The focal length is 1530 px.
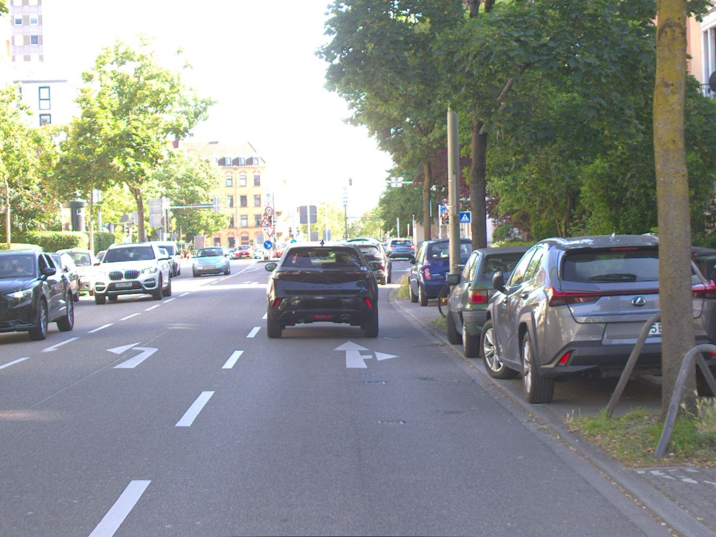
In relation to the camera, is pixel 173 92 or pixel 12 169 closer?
pixel 12 169

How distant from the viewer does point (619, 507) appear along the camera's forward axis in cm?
897

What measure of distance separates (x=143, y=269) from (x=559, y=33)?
2309cm

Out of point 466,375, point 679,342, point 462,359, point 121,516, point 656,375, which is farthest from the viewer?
point 462,359

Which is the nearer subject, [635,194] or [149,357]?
[149,357]

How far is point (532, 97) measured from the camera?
25.5 m

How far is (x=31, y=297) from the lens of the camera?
83.6 feet

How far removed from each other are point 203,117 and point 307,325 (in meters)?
44.5

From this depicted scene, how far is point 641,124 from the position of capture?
2146 centimetres

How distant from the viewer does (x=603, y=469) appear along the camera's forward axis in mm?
10467

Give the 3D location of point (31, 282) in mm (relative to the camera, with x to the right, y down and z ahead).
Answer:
(-5546, 239, 25978)

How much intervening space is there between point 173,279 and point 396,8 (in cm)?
1997

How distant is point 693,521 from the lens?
27.7ft

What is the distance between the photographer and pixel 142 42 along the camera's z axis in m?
68.3

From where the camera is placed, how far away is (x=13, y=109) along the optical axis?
39080 millimetres

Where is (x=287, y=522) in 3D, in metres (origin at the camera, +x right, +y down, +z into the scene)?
(-0.39, 1.39, 8.49)

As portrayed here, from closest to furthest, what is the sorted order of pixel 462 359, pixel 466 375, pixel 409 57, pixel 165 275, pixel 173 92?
pixel 466 375
pixel 462 359
pixel 409 57
pixel 165 275
pixel 173 92

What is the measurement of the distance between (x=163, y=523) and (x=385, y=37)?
53.7 feet

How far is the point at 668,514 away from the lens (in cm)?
863

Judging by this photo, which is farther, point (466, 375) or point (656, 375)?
point (466, 375)

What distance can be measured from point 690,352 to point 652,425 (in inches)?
29.7

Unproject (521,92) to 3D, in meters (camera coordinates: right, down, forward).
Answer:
(2.74, -2.93, 25.74)

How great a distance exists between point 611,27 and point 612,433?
10991 mm
